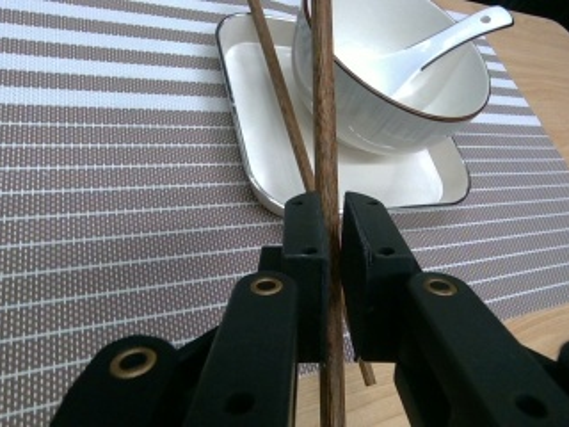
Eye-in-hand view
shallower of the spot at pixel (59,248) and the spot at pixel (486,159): the spot at pixel (59,248)
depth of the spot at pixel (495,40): 397 millimetres
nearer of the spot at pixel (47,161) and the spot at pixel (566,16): the spot at pixel (47,161)
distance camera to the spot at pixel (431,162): 264 millimetres
